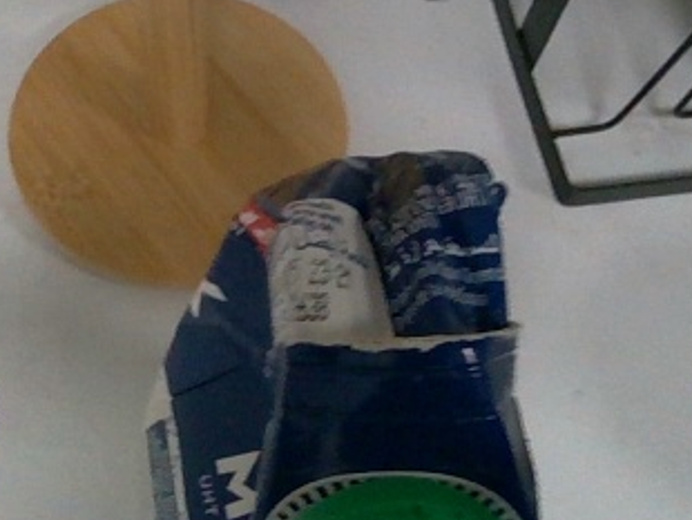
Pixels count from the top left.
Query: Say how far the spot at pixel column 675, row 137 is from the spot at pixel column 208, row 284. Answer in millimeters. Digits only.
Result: 256
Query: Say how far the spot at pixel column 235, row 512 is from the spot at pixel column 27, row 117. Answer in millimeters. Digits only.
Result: 201
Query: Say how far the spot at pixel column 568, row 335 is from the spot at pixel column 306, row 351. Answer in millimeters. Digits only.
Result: 248
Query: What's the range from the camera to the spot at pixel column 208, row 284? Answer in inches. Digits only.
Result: 6.8
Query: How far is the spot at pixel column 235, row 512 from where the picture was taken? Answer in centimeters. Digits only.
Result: 17.6
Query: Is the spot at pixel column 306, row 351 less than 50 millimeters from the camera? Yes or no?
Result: No
